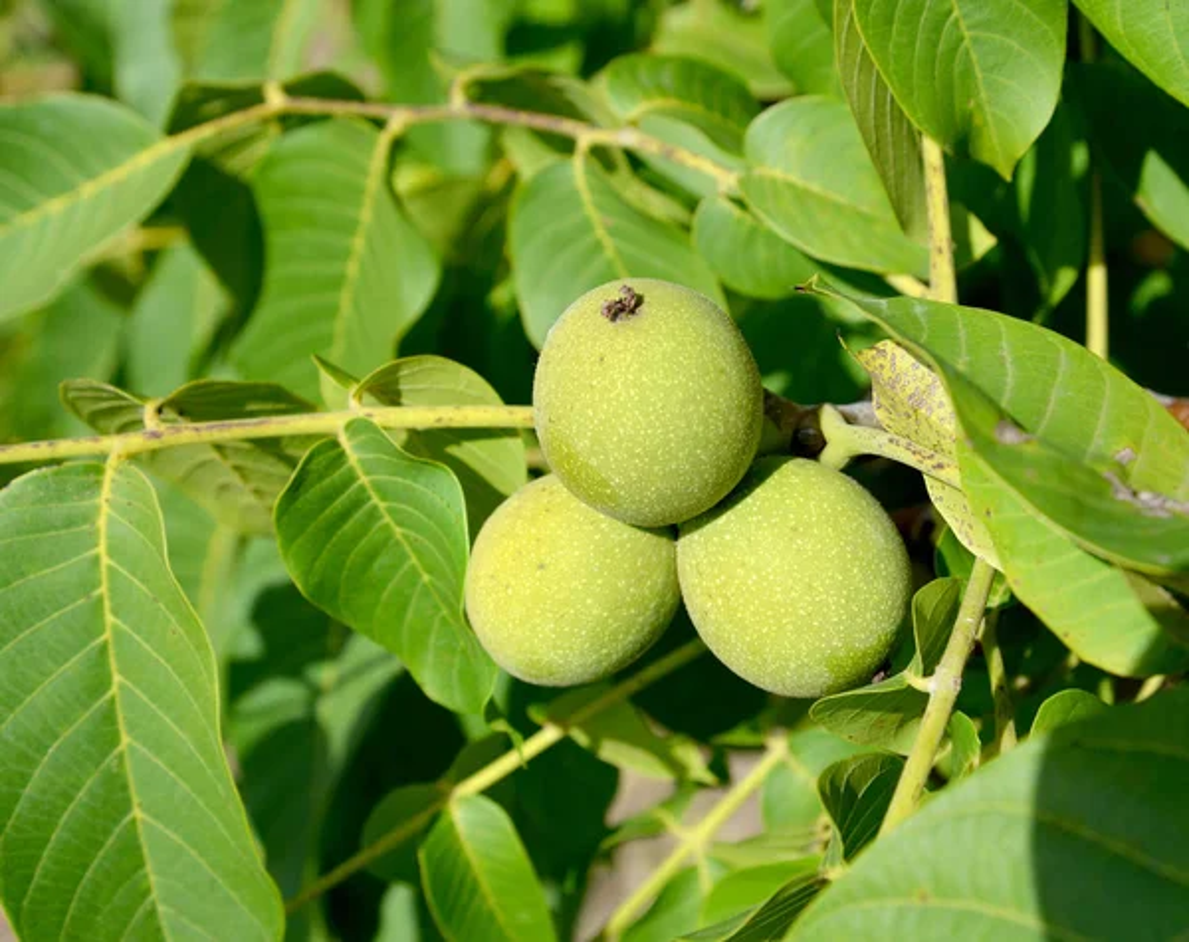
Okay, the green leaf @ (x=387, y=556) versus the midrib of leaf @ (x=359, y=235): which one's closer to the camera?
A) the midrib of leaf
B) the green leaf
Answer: B)
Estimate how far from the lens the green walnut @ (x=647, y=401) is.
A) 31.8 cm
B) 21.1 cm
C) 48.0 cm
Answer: A)
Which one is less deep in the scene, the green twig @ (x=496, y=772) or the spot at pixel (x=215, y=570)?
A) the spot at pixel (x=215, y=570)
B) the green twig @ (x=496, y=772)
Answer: B)
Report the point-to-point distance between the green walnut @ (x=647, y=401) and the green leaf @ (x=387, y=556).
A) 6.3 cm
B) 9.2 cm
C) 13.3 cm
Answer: A)
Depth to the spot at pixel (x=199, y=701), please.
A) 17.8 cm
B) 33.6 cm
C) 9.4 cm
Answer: B)
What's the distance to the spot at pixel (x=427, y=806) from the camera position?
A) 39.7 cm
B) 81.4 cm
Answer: A)
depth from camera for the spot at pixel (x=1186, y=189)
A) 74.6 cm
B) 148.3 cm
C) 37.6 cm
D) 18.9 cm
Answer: C)
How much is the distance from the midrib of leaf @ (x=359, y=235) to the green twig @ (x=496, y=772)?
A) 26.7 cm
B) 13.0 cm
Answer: B)
